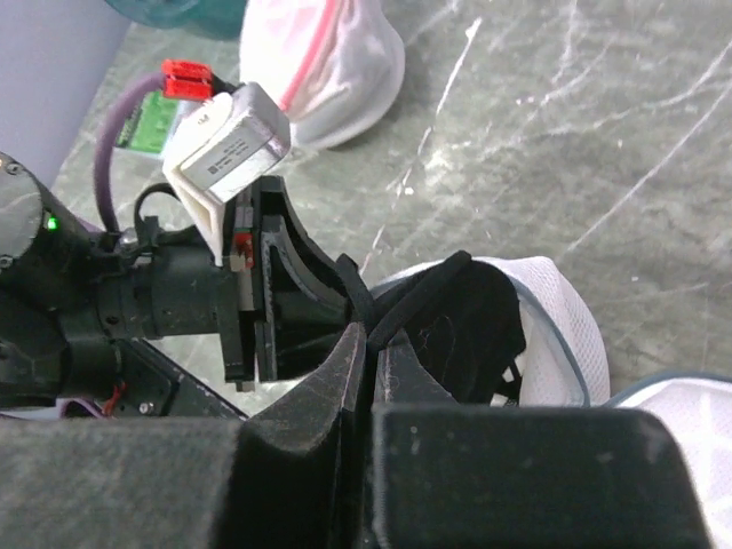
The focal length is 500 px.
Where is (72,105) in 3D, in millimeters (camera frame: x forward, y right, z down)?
(701, -401, -231)

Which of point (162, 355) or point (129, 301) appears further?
point (162, 355)

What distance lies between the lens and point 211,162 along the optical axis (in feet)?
0.678

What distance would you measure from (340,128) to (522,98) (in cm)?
16.2

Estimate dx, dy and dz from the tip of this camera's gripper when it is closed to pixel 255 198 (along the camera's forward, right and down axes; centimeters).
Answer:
(10.2, -5.9, -5.6)

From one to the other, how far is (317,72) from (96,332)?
26.1 cm

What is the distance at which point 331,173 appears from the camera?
19.41 inches

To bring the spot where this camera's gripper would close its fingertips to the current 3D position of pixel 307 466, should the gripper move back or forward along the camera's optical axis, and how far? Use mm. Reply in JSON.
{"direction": "back", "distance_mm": 104}

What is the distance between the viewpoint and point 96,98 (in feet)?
2.307

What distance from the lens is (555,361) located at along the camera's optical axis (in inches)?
11.17

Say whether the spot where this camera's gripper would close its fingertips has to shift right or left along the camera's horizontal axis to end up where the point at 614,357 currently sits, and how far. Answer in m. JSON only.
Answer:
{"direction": "right", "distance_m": 0.175}

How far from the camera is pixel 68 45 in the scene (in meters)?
0.669

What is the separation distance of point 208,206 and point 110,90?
1.945ft

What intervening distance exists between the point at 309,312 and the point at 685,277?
0.865 ft

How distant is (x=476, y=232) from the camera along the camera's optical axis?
41.2 cm

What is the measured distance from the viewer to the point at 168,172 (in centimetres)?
20.8

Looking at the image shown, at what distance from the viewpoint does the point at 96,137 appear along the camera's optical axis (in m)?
0.684

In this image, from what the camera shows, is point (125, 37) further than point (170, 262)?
Yes

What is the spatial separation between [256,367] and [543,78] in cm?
33.3

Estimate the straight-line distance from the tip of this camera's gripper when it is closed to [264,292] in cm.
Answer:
11.5

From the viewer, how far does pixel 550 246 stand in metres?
0.381

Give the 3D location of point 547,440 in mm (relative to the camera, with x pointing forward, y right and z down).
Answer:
(32, 12, 11)

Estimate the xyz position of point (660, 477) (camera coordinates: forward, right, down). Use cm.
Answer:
(3.0, 1.8, 1.3)

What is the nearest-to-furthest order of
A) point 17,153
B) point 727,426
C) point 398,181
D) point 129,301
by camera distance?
point 129,301, point 727,426, point 398,181, point 17,153

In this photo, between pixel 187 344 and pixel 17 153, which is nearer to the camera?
pixel 187 344

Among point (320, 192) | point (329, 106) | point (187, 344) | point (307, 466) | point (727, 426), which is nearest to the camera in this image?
point (307, 466)

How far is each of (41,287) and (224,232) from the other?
0.074 metres
